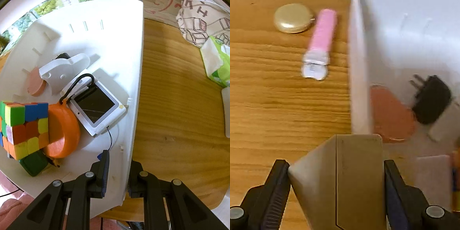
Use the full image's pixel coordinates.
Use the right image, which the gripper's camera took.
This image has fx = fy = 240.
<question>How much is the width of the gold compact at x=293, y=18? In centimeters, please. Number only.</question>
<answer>5.6</answer>
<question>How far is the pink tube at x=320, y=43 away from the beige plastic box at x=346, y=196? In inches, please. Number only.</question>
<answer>8.5</answer>
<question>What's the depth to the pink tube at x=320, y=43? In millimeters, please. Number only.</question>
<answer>281</answer>
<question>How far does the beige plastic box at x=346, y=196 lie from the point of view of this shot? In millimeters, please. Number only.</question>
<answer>99</answer>
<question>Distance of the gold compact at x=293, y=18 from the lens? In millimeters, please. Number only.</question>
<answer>307</answer>
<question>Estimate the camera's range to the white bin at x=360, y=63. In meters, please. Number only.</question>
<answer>0.207</answer>
